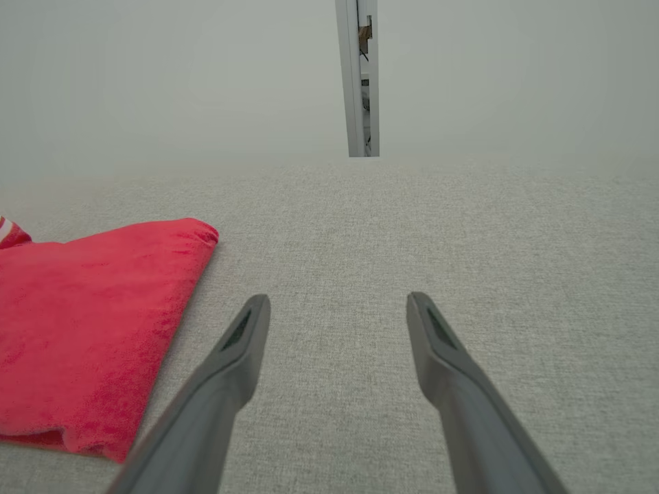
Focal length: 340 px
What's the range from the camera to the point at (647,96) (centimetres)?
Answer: 54.7
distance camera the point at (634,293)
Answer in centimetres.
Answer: 19.8
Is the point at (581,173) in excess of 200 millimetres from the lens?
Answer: yes
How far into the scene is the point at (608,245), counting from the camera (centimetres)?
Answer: 23.4
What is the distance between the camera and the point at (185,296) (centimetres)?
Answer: 21.2
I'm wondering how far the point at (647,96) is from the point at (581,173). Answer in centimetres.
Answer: 40.7
